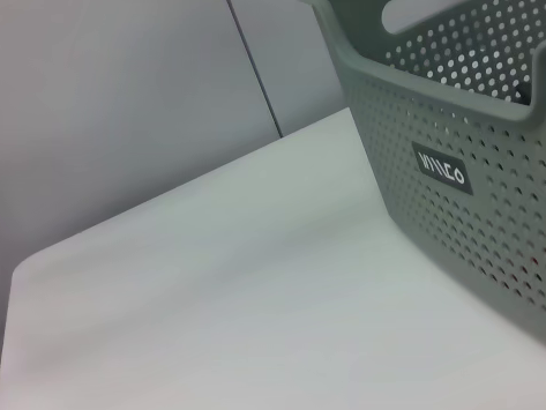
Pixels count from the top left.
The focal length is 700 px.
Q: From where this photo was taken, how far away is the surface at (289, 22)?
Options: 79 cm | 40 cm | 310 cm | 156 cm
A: 79 cm
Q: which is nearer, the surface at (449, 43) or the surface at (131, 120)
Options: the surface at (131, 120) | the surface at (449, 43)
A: the surface at (449, 43)
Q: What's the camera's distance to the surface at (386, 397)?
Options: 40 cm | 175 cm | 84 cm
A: 40 cm
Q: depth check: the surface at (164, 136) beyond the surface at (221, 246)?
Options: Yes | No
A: Yes
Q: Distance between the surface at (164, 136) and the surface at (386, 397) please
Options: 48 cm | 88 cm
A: 48 cm
